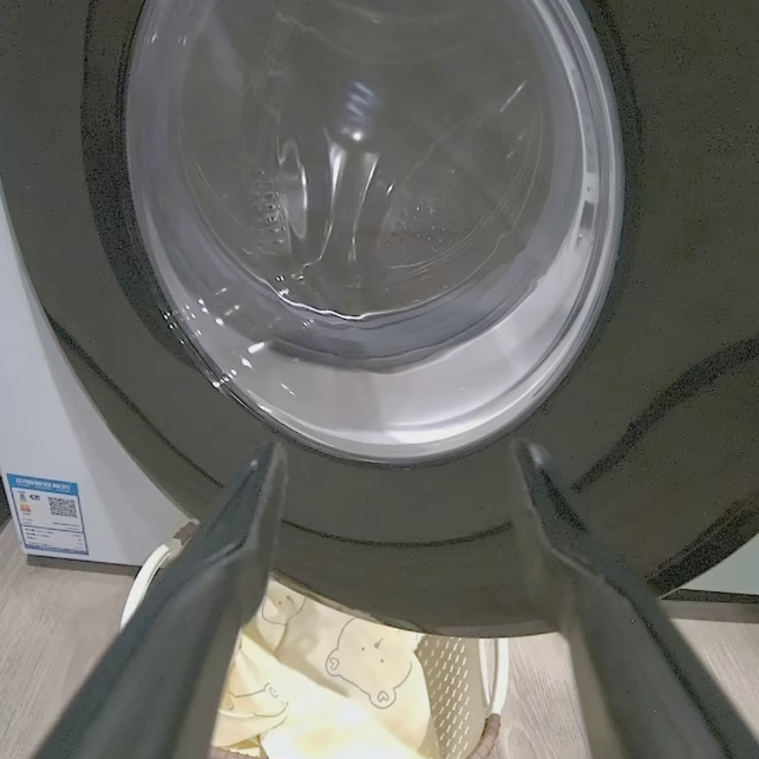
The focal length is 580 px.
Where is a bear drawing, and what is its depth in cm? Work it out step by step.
Location: (371, 656)
Edges: (338, 641), (404, 680)
Span in the image = √((404 - 338)² + (680 - 641)²) = 77 px
True span ≈ 6.7 cm
Depth = focal length × true span / span in the image = 580 × 6.7 / 77 = 50.5 cm
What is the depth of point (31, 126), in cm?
35.6
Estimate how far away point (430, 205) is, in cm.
44.0
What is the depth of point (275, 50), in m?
0.381
